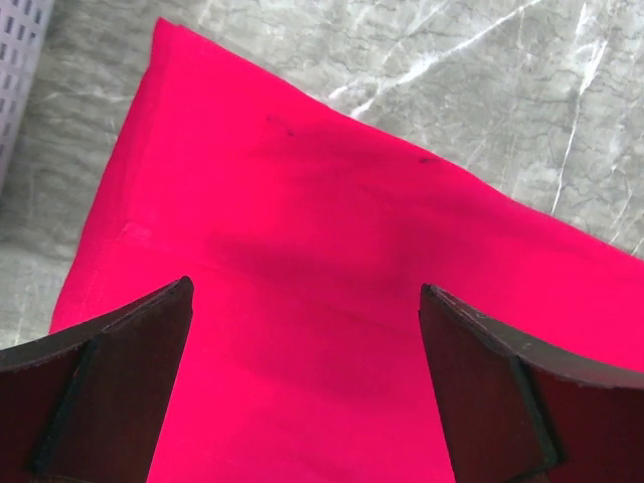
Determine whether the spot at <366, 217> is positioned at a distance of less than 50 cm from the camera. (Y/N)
Y.
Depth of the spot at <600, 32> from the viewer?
Approximately 22.8 cm.
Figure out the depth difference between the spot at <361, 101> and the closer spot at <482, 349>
Approximately 12.9 cm.
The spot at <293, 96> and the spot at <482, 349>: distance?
Approximately 16.7 cm.
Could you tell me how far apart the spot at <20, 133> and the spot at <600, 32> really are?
Approximately 32.8 cm.
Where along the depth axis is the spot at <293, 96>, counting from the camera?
Approximately 21.1 cm.
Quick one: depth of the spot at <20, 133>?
Approximately 20.3 cm.
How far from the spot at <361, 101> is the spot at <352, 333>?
Approximately 13.6 cm.
